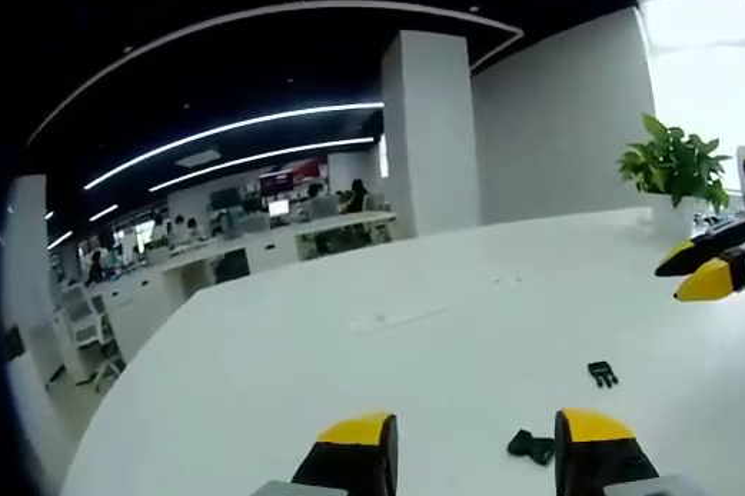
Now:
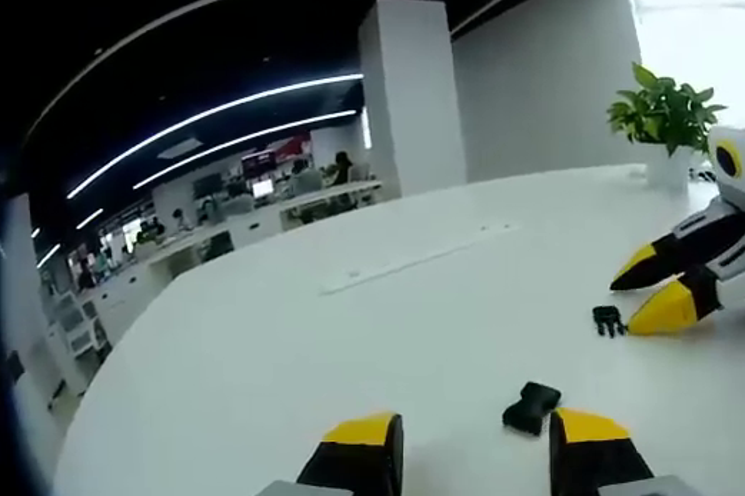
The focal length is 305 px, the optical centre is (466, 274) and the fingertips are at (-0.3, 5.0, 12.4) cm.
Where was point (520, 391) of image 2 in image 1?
[516, 435]
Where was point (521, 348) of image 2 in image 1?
[526, 393]
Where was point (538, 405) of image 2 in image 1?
[537, 447]
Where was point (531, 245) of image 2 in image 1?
[540, 298]
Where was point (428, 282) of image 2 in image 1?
[445, 330]
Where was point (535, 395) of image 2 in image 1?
[532, 442]
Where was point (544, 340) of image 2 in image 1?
[546, 387]
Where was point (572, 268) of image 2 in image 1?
[576, 321]
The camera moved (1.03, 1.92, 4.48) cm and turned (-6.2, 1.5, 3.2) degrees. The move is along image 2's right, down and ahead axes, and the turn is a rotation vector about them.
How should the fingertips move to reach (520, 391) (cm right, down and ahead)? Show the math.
In image 1: (516, 435)
Lens distortion: too large to triangulate
Estimated depth ≈ 14.4 cm
Right of the camera ≈ 2.7 cm
Down from the camera ≈ 5.9 cm
Offset = (right, down, depth) - fingertips = (2.7, 5.9, 14.4) - (-0.3, 5.0, 12.4) = (3.0, 0.9, 2.0) cm
Between the fingers? no
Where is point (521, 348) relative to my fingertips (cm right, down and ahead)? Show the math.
In image 1: (526, 393)
Lens distortion: small
With the camera's turn undone = (526, 393) rotated by (6.2, -1.5, -3.2) degrees = (521, 353)
Disparity in y = 353 - 348 = 5 px, too small to triangulate
Estimated depth ≈ 19.0 cm
Right of the camera = (x - centre x) * depth / focal length = (521 - 466) * 19.0 / 305 = 3.4 cm
Down from the camera = (y - centre y) * depth / focal length = (348 - 274) * 19.0 / 305 = 4.6 cm
Offset = (right, down, depth) - fingertips = (3.4, 4.6, 19.0) - (-0.3, 5.0, 12.4) = (3.7, -0.4, 6.6) cm
Between the fingers? no
